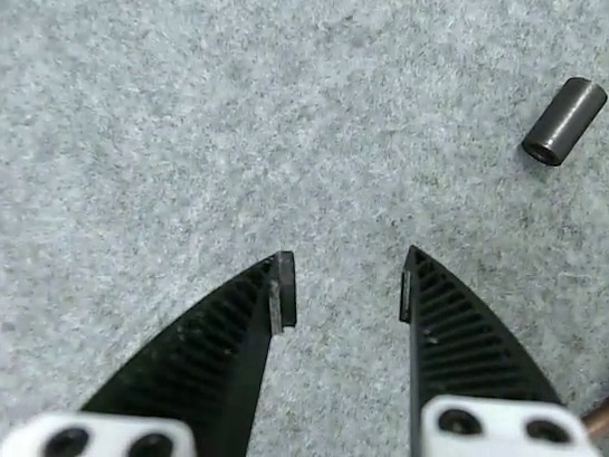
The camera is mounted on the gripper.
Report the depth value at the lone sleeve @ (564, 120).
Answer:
Estimated at 18.6 centimetres.
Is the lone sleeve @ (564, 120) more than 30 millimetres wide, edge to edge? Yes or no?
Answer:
No
